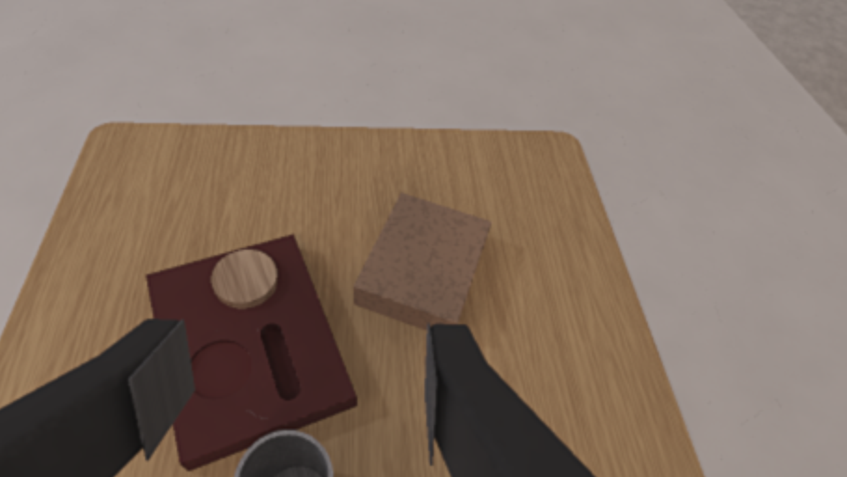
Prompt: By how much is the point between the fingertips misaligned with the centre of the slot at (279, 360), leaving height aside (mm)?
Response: About 73 mm.

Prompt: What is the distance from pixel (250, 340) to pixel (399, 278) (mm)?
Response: About 94 mm.

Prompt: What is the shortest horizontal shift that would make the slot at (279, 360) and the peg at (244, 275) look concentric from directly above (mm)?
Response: About 58 mm.

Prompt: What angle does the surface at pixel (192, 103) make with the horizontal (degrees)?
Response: About 0 degrees.

